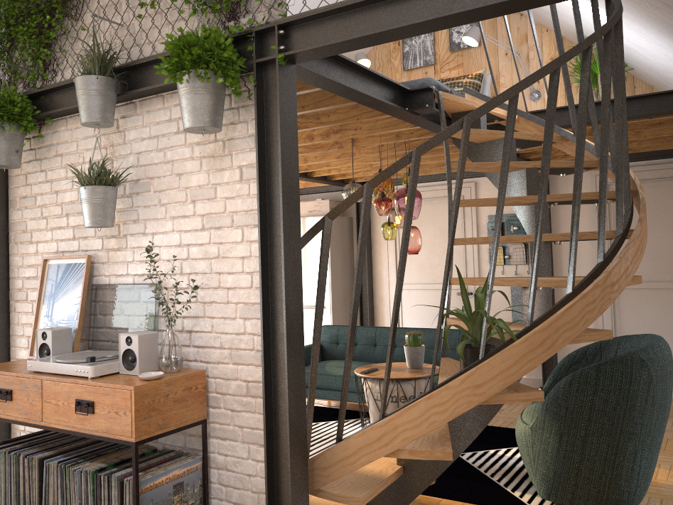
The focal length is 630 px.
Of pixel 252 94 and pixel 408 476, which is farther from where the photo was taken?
pixel 408 476

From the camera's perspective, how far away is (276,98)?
278 centimetres

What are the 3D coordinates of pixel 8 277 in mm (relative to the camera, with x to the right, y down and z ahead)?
(-2049, 154, 3942)

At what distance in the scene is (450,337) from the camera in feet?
19.3

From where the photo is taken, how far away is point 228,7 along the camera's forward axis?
277cm

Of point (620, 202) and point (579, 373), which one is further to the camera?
point (579, 373)

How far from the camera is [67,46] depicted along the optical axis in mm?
3623

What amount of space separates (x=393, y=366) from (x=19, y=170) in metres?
3.00

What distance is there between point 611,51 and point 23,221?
3.44 m

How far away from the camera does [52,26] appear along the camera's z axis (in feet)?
11.9

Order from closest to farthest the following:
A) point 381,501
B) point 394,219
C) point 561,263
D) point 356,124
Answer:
1. point 381,501
2. point 356,124
3. point 394,219
4. point 561,263

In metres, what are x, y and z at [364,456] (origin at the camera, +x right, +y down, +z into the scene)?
(0.12, 0.87, 2.73)

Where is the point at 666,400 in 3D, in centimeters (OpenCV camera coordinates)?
(181, 81, 347)

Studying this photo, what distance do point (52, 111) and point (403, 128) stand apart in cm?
228

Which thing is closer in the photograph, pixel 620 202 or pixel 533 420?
pixel 620 202

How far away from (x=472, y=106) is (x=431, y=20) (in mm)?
1843

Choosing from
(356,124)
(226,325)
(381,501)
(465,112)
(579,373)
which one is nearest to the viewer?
(226,325)

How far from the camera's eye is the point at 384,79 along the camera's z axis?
3.60m

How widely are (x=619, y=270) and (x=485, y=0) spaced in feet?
4.49

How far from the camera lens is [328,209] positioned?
25.3 feet

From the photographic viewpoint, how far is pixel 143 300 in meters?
3.27

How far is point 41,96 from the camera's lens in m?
3.62

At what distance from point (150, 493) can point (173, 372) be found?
52 centimetres
